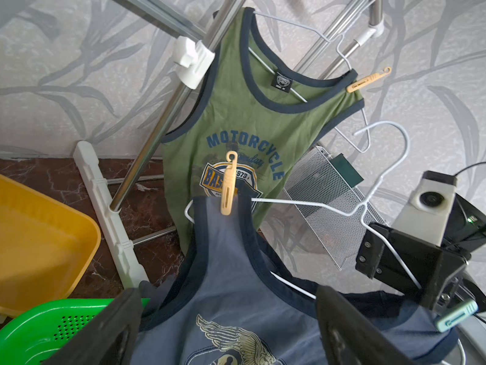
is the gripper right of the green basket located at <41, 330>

Yes.

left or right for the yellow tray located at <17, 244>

left

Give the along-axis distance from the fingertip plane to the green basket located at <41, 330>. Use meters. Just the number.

0.10

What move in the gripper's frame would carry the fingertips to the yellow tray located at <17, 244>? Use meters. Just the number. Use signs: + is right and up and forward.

[-0.36, -0.16, 0.21]

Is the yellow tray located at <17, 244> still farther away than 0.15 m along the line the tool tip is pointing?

Yes.

